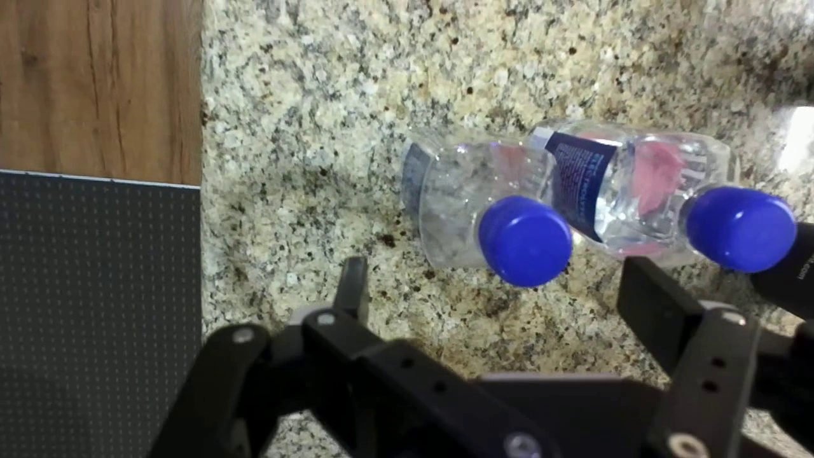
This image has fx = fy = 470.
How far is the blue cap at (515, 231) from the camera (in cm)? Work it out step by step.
Real size: about 3.4 cm
Edges: (490, 206), (557, 274)
Size in pixels = sqrt((557 - 490)^2 + (274 - 206)^2) = 95 px
Distance = focal length * real size / size in pixels = 470 * 3.4 / 95 = 16.8 cm
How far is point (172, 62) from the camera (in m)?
1.06
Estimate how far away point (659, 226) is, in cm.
20.4
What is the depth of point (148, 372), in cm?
126.7
